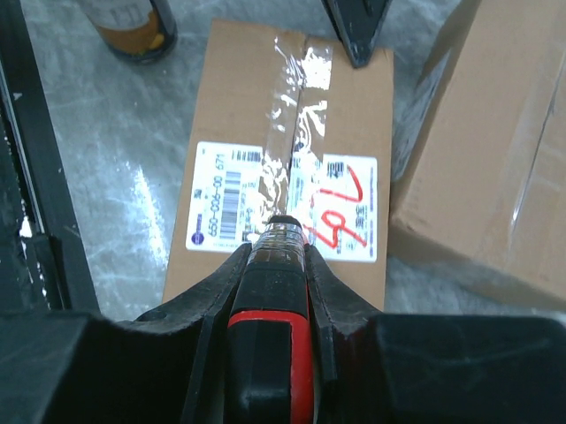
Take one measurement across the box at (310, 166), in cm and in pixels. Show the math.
Actual span ≈ 14.6 cm
Edge pixels: (186, 160), (389, 170)
Span in the image = sqrt((389 - 186)^2 + (170 - 160)^2) = 203 px
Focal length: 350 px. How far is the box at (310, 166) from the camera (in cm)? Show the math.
Distance from the camera = focal length * actual span / span in the image = 350 * 14.6 / 203 = 25.2 cm
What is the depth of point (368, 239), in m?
0.242
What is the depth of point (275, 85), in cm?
26.1
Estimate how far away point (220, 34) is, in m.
0.264
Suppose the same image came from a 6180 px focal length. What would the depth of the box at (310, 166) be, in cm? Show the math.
Distance from the camera = focal length * actual span / span in the image = 6180 * 14.6 / 203 = 444.5 cm
